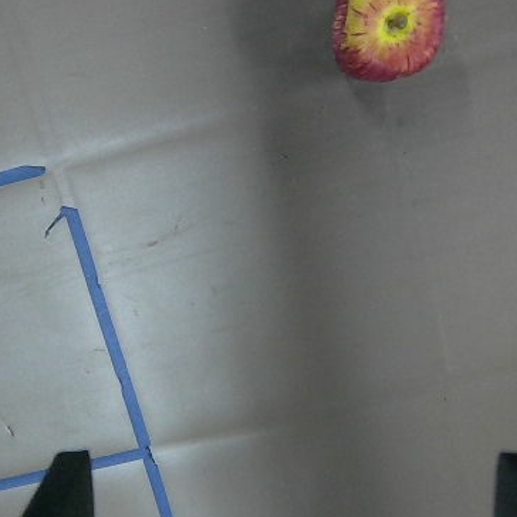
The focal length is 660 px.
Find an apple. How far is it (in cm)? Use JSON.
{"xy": [389, 13], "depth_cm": 38.5}
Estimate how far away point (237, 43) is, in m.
0.45
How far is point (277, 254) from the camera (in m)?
0.48
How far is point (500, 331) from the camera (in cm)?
49.6
